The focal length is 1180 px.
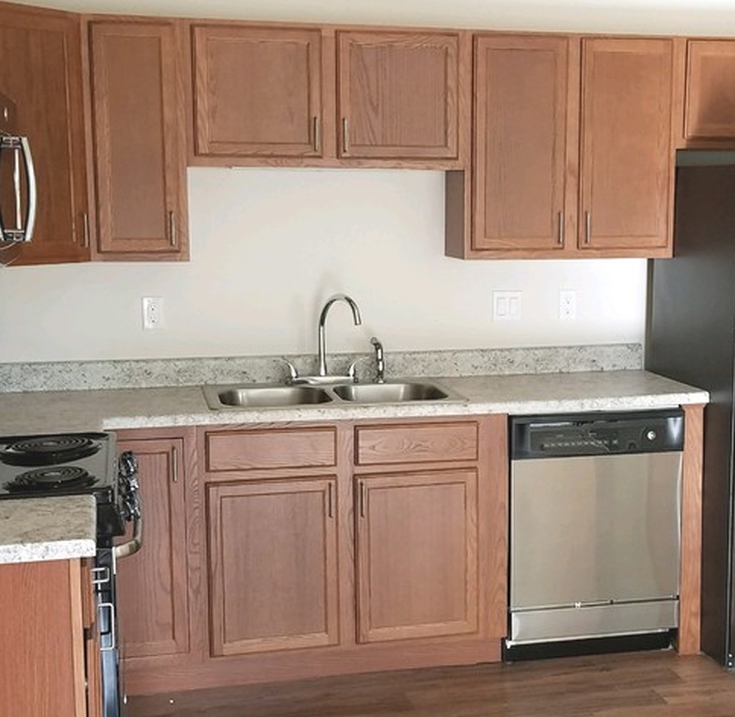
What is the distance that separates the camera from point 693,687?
12.4ft

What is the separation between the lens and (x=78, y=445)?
123 inches

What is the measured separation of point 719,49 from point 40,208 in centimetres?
235

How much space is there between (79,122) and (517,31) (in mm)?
1522

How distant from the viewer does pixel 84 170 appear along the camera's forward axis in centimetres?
369

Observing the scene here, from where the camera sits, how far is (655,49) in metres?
4.08

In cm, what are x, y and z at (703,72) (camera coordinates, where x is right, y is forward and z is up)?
(116, 412, 99)

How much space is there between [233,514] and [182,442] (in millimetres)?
279

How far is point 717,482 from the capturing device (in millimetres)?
3941

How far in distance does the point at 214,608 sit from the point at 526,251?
1595mm

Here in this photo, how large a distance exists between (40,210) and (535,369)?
1.91 m

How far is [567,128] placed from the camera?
4.04 m

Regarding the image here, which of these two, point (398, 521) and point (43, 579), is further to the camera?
point (398, 521)

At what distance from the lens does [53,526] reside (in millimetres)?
2355

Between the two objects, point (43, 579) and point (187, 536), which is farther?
point (187, 536)

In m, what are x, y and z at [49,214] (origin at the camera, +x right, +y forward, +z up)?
(-0.96, 3.58, 0.43)

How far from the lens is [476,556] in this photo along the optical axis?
154 inches

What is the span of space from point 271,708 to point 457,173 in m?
1.89

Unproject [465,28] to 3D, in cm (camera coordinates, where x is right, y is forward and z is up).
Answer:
(34, 416, 115)

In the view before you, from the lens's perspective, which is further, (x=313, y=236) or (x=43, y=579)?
(x=313, y=236)

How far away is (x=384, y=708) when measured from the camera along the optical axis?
3.63 m
